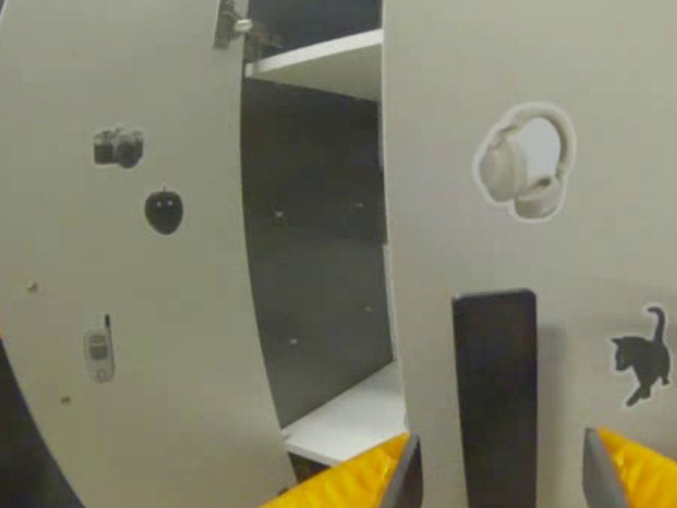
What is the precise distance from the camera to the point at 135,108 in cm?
37.5

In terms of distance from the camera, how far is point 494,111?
0.218 m

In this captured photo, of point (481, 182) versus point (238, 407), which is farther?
point (238, 407)

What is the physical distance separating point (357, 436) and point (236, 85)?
0.454m

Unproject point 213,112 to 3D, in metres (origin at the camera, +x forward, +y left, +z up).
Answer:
(0.447, 0.127, 0.147)

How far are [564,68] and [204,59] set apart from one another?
0.343 meters

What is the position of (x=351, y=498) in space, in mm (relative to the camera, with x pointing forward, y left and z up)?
(111, 1, -69)

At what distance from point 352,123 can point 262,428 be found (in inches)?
17.65

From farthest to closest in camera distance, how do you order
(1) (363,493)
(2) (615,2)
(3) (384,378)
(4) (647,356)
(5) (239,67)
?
1. (3) (384,378)
2. (5) (239,67)
3. (4) (647,356)
4. (2) (615,2)
5. (1) (363,493)

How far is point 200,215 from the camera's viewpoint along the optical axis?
1.468 ft

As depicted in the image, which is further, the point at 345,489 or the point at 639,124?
the point at 639,124

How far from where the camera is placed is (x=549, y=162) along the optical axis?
217 mm

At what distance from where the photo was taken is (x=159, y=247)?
1.347ft

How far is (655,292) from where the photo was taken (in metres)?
0.216

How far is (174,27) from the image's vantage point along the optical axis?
39.1 centimetres

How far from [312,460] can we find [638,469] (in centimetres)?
51.4

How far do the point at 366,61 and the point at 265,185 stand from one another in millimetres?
182

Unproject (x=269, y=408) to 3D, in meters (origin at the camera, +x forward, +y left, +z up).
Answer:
(0.523, 0.085, -0.191)

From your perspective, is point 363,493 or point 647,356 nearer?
point 363,493

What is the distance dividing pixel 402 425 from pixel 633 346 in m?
0.397

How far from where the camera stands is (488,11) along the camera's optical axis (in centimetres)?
20.9

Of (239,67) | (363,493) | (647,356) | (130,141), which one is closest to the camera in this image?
(363,493)

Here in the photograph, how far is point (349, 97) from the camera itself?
635 mm
